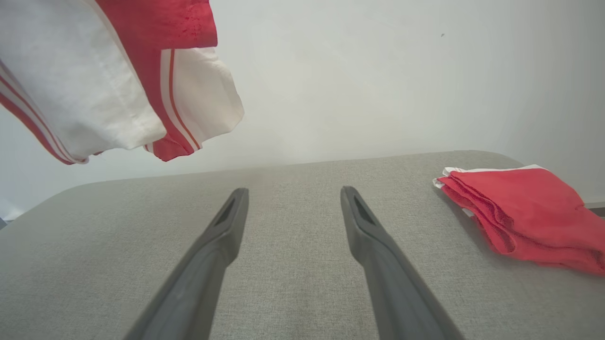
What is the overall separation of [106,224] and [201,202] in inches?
6.16

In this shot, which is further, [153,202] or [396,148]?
[396,148]

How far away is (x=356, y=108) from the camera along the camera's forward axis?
55.6 centimetres

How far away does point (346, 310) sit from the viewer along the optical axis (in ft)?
0.70

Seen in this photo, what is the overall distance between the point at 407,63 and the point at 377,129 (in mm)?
152

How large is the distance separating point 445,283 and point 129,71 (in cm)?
31.7

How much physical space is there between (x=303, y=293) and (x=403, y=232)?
14.1cm

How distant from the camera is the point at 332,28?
0.47 meters

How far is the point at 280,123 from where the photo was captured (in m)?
0.59

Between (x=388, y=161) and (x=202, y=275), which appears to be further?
(x=388, y=161)

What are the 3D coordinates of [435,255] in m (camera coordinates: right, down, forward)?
(0.142, 0.075, 0.247)

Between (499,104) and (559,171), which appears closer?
(499,104)

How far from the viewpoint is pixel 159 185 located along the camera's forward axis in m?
0.46

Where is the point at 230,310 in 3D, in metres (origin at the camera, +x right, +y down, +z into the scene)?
(-0.073, 0.122, 0.225)

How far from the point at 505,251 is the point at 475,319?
0.233ft

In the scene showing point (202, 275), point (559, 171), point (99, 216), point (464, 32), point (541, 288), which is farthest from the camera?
point (559, 171)

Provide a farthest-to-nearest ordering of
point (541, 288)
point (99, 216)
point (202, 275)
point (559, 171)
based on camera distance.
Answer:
point (559, 171) > point (99, 216) > point (541, 288) > point (202, 275)

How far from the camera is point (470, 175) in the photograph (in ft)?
0.99

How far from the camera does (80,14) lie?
13.6 cm

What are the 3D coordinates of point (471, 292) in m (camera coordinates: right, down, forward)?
(0.157, 0.100, 0.212)

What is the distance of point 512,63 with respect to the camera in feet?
1.54

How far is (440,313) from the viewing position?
5.5 centimetres

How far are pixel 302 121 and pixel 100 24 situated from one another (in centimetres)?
46.8
